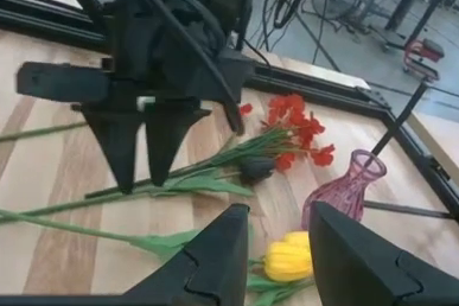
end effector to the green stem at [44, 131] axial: 29 cm
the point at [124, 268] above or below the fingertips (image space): Below
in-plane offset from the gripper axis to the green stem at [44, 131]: Left: 22 cm, down: 7 cm
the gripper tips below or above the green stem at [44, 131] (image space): Below
